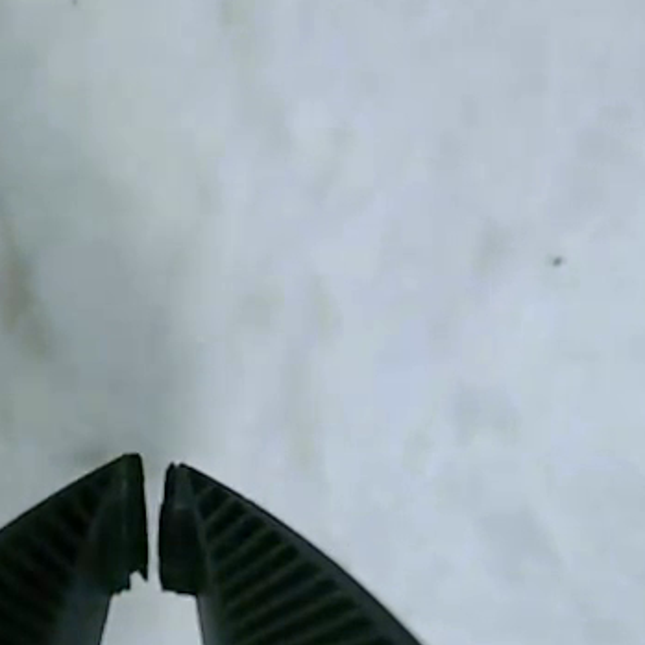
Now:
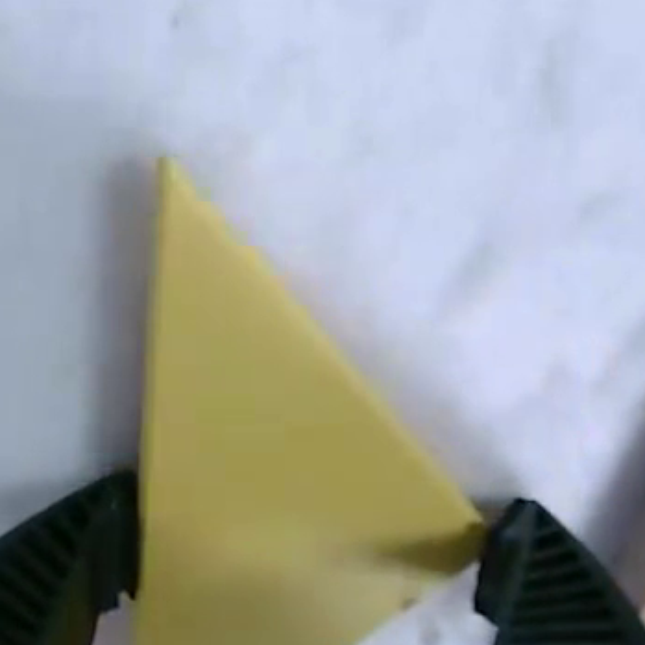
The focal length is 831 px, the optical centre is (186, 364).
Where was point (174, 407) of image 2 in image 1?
out of view
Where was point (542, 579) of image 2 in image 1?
on the gripper
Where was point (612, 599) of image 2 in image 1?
on the gripper
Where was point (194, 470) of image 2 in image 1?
out of view
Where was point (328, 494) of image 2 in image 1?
out of view
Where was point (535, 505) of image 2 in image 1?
on the gripper
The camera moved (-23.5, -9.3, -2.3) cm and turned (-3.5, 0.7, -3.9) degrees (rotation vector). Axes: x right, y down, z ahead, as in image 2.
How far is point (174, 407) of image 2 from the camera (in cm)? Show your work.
In image 1: out of view, so can't triangulate
Estimated depth ~ 11.2 cm
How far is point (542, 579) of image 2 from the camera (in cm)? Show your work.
In image 1: it moves with the camera, so can't triangulate
Estimated depth ~ 10.2 cm
